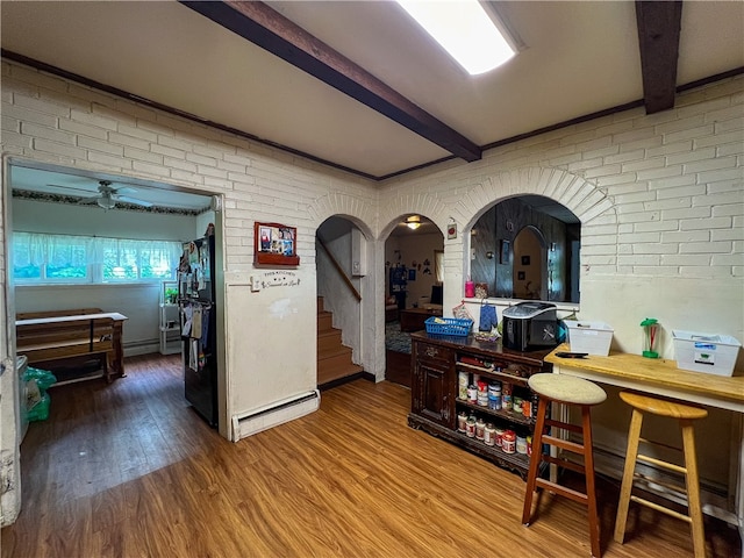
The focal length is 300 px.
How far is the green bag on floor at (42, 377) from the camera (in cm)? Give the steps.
Opposite edges: (25, 370), (54, 384)
Actual size ≈ 34.6 cm
Apparent size = √((54 − 25)² + (384 − 370)²) = 32 px
Depth = focal length × actual size / apparent size = 300 × 34.6 / 32 = 324.4 cm
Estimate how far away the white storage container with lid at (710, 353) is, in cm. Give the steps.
Opposite edges: (673, 349), (738, 356)
Actual size ≈ 35.6 cm
Apparent size = √((738 − 673)² + (356 − 349)²) = 65 px
Depth = focal length × actual size / apparent size = 300 × 35.6 / 65 = 164.3 cm
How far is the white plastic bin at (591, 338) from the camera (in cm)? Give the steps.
Opposite edges: (567, 338), (612, 338)
Actual size ≈ 29.6 cm
Apparent size = 612 − 567 = 45 px
Depth = focal length × actual size / apparent size = 300 × 29.6 / 45 = 197.3 cm
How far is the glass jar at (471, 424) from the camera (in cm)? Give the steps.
Opposite edges: (470, 414), (470, 437)
Actual size ≈ 18.0 cm
Apparent size = 437 − 414 = 23 px
Depth = focal length × actual size / apparent size = 300 × 18.0 / 23 = 234.8 cm
